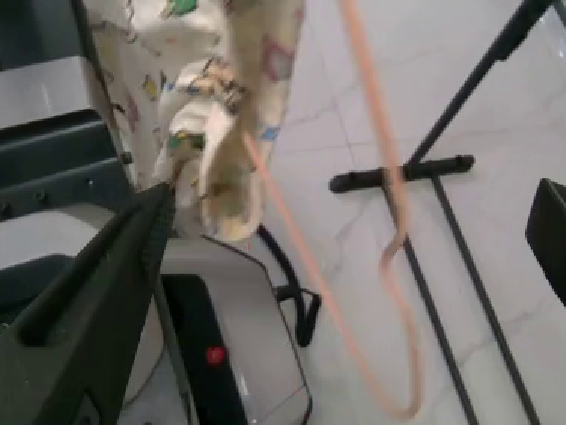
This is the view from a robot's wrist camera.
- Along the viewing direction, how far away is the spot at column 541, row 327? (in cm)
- Its depth is about 113.0 centimeters.
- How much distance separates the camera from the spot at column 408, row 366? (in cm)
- Somewhere near 104.7 centimeters.
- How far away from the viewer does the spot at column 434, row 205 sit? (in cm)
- Roughly 122.3 centimeters from the viewpoint.
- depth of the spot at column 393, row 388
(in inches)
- 40.3 inches or so.
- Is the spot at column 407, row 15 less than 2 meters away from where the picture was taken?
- Yes
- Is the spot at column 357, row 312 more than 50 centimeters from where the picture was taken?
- Yes
